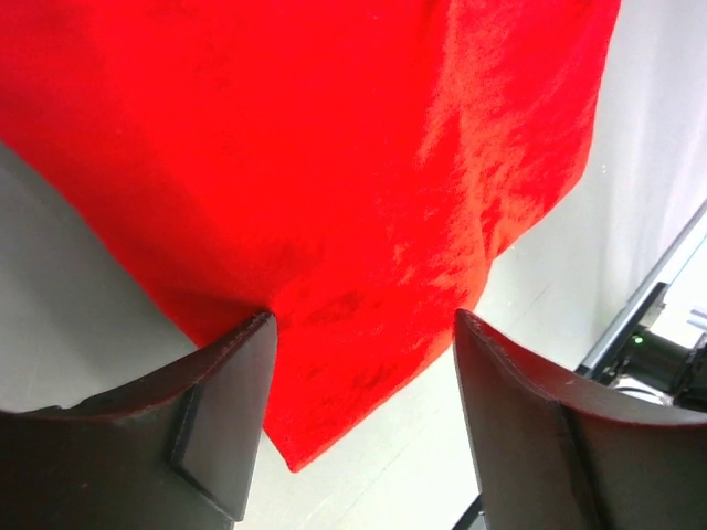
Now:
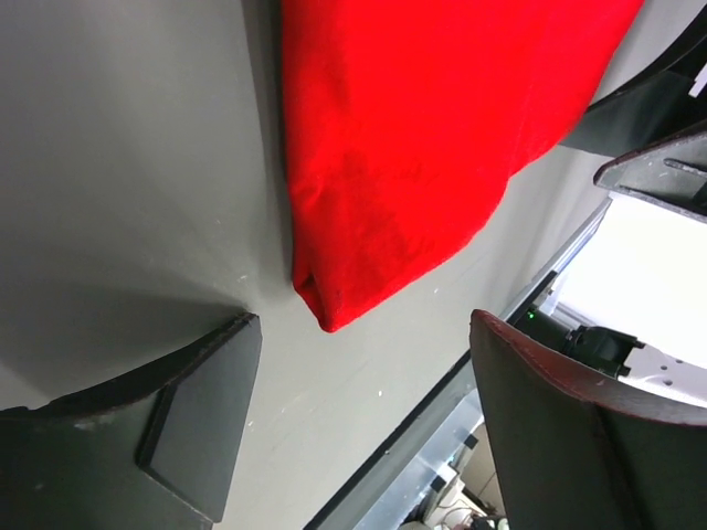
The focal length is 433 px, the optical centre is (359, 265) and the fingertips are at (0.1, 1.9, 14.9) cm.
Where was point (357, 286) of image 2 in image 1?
[311, 425]
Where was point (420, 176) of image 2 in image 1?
[356, 311]
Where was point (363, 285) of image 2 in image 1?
[317, 422]
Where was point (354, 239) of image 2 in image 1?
[293, 390]
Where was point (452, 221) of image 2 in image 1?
[413, 335]
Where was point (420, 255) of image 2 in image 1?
[381, 380]
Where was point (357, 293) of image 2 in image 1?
[312, 430]
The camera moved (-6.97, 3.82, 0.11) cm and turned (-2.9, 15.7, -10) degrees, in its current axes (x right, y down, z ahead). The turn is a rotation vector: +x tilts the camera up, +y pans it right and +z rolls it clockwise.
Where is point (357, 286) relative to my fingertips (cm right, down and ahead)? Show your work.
Same point in image 1: (311, 425)
Lens distortion: small
With the camera's turn undone = (311, 425) rotated by (2.9, -15.7, 10) degrees = (158, 390)
Shift in x = 158 - 357 = -199 px
Pixels from centre = 158 - 359 = -201 px
Depth = (focal length * move right - pixels from centre * move ahead) / shift = (433 * (-6.97) - (-201) * 0.11) / (-199) = (-3018.01 - (-22.11)) / (-199) = -2995.9 / (-199) = 15.1 cm
Right of the camera = (x - centre x) * depth / focal length = (357 - 359) * 15.1 / 433 = -0.1 cm
Down from the camera = (y - centre y) * depth / focal length = (286 - 265) * 15.1 / 433 = 0.7 cm
From the fingertips = (right, down, depth) - fingertips = (-0.1, 0.7, 15.1) - (0.1, 1.9, 14.9) = (-0.2, -1.2, 0.2) cm
Between the fingers? maybe
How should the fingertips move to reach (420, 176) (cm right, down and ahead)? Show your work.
Same point in image 1: (356, 311)
Lens distortion: small
With the camera's turn undone = (356, 311) rotated by (2.9, -15.7, 10) degrees = (228, 278)
Shift in x = 228 - 420 = -192 px
Pixels from centre = 228 - 359 = -131 px
Depth = (focal length * move right - pixels from centre * move ahead) / shift = (433 * (-6.97) - (-131) * 0.11) / (-192) = (-3018.01 - (-14.41)) / (-192) = -3003.6 / (-192) = 15.6 cm
Right of the camera = (x - centre x) * depth / focal length = (420 - 359) * 15.6 / 433 = 2.2 cm
Down from the camera = (y - centre y) * depth / focal length = (176 - 265) * 15.6 / 433 = -3.2 cm
From the fingertips = (right, down, depth) - fingertips = (2.2, -3.2, 15.6) - (0.1, 1.9, 14.9) = (2.1, -5.1, 0.7) cm
Between the fingers? no
